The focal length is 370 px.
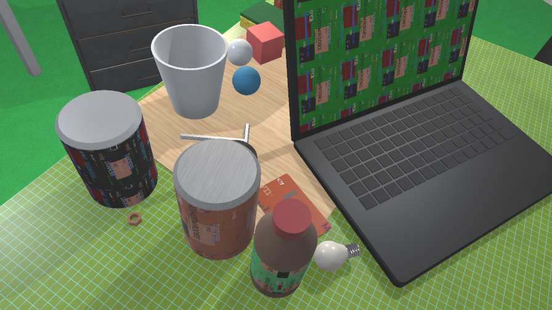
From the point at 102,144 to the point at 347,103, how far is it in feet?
0.975

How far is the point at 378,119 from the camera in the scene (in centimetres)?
50.5

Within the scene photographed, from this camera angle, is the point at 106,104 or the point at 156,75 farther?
the point at 156,75

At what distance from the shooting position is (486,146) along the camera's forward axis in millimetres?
494

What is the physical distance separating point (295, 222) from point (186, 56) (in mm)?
305

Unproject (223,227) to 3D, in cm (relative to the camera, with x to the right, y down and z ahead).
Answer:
(-4.5, 6.2, 31.4)

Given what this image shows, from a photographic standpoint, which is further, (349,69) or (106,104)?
(349,69)

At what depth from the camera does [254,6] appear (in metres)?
0.621

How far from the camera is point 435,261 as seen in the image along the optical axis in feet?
1.262

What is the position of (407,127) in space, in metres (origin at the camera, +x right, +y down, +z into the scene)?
(0.179, -0.037, 0.502)

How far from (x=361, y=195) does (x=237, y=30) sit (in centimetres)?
36.4

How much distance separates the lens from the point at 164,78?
1.422ft

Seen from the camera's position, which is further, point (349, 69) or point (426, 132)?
point (426, 132)

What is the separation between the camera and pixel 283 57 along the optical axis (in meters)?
0.587

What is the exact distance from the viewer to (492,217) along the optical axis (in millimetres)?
426

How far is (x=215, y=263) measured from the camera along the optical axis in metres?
0.373

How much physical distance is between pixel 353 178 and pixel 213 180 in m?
0.198
